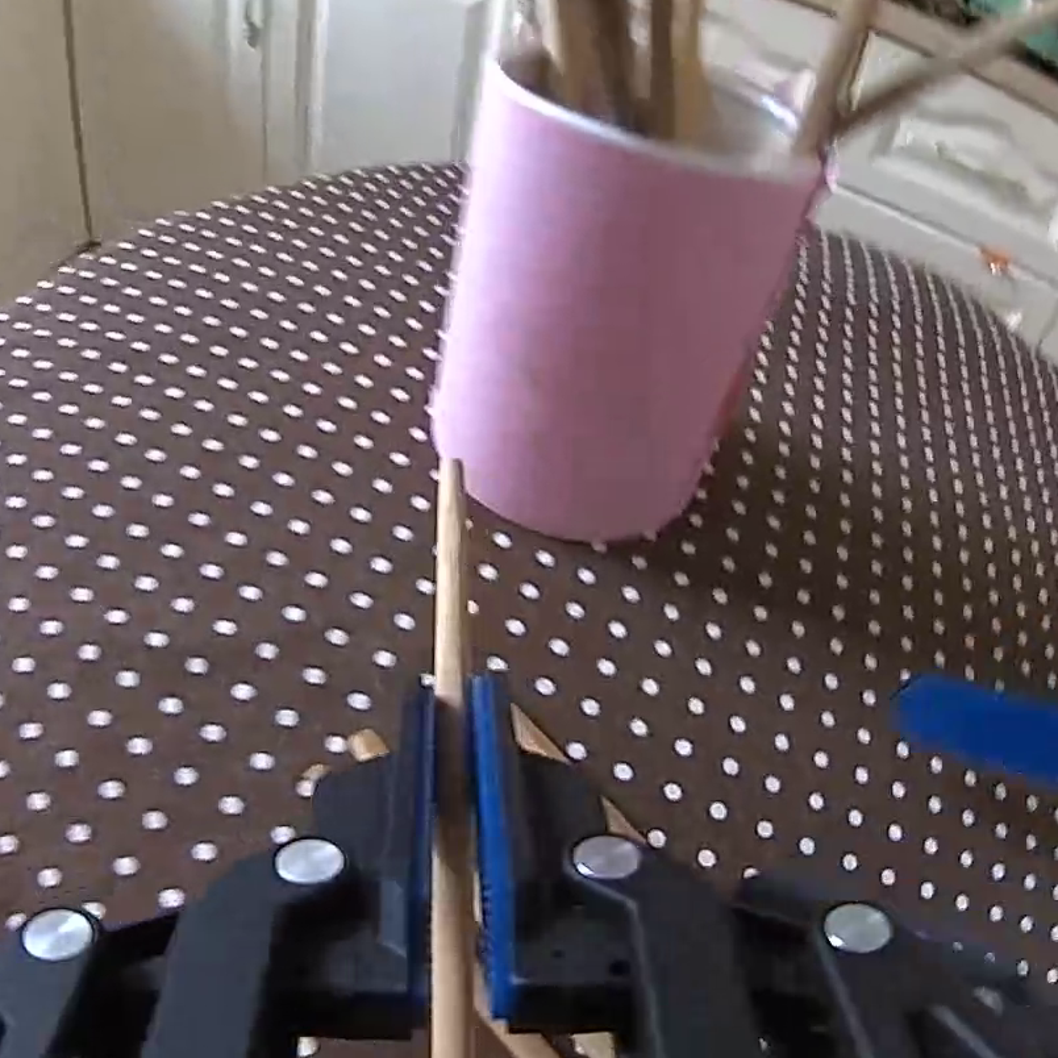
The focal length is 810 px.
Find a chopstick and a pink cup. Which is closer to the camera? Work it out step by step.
Chopstick: pixel (857, 23), depth ≈ 12.7 cm
Pink cup: pixel (616, 271), depth ≈ 15.6 cm
Compare the depths: 12.7 < 15.6
Closer to the camera: chopstick
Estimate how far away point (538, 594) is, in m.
0.20
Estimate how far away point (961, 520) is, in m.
0.24
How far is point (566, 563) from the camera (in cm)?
20.7
